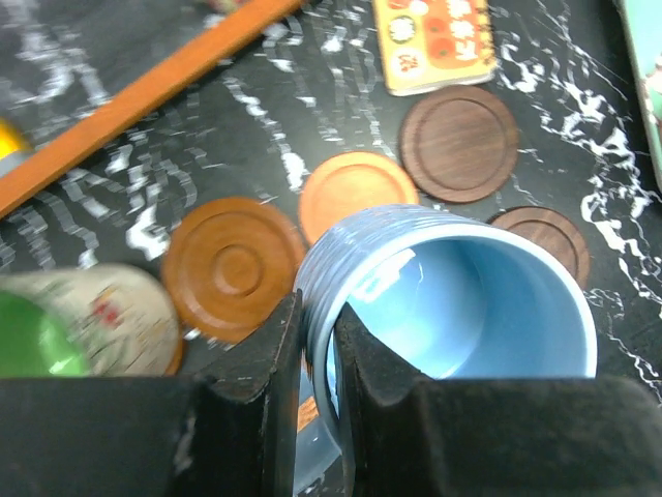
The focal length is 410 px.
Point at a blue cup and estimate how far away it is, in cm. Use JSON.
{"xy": [465, 297], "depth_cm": 18.2}
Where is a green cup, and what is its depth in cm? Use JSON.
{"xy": [35, 346], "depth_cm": 28.4}
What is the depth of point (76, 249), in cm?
31.4
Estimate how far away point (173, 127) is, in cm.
31.1
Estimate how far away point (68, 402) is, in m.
0.032
